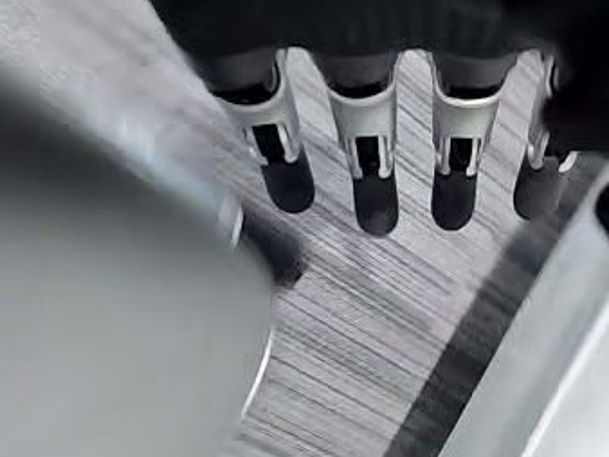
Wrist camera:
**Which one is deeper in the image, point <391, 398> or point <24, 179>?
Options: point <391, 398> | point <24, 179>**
point <391, 398>

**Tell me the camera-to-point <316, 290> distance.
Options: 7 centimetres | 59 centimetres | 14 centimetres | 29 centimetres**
59 centimetres

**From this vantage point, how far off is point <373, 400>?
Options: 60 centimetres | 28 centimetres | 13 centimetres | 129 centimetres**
60 centimetres

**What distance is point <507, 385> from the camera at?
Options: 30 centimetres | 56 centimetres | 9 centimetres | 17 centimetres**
56 centimetres

